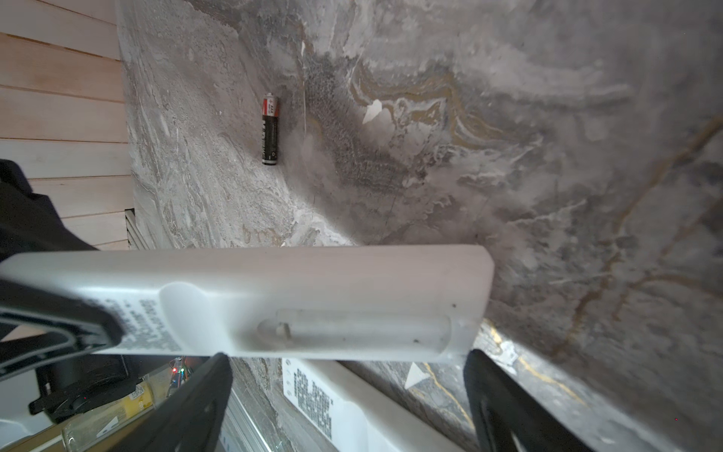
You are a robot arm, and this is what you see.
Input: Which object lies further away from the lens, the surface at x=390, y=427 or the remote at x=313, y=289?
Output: The surface at x=390, y=427.
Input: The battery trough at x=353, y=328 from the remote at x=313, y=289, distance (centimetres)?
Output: ~2.0 centimetres.
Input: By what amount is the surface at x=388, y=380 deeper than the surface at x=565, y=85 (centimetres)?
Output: ~6.7 centimetres.
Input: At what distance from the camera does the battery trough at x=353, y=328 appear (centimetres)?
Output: ~8.9 centimetres.
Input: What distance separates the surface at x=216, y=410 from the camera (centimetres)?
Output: ~8.4 centimetres.
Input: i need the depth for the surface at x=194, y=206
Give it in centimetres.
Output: ~29.1 centimetres.
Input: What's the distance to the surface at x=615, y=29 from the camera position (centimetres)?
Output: ~7.2 centimetres.
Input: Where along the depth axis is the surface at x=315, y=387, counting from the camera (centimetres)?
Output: ~16.5 centimetres.
